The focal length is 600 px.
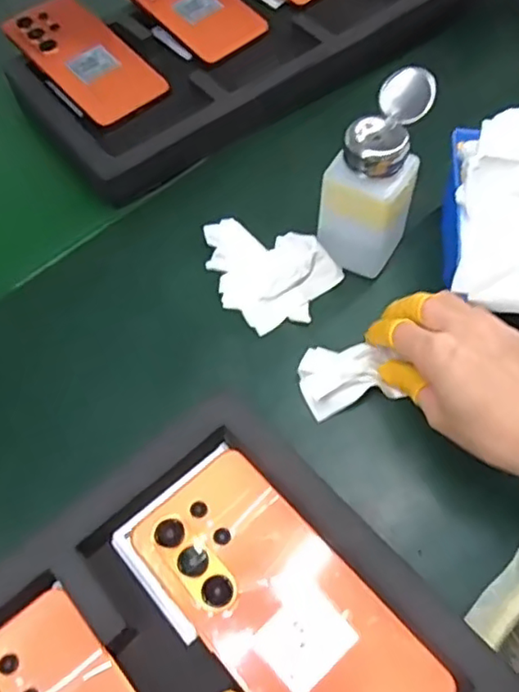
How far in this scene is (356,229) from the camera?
0.40m

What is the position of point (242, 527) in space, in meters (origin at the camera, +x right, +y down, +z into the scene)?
(-0.009, 0.099, 0.331)

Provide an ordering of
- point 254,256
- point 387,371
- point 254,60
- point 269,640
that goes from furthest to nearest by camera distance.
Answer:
point 254,60 → point 254,256 → point 387,371 → point 269,640

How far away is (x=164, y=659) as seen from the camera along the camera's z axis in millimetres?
303

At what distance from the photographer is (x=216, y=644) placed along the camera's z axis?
30.0 cm

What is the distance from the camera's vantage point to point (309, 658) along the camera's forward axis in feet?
0.97

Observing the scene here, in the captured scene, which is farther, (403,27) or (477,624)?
(403,27)

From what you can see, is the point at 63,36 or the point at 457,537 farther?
the point at 63,36

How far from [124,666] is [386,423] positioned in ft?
0.65

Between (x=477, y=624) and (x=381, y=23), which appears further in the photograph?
(x=381, y=23)

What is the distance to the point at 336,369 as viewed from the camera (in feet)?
1.27

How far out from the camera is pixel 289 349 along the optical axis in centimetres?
40.8

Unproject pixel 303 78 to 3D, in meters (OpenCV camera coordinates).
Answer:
(0.037, -0.224, 0.503)

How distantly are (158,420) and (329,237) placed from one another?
172 mm

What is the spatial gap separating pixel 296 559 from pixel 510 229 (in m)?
0.24

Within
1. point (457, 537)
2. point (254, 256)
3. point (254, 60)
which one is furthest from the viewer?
point (254, 60)

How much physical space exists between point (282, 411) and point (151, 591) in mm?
129

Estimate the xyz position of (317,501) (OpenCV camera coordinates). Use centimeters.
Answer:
(3.2, 8.5, 32.7)

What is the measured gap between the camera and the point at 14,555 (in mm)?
335

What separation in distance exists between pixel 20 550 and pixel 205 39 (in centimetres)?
46.6

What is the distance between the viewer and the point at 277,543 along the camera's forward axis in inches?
12.82

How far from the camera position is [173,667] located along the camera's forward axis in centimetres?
30.2
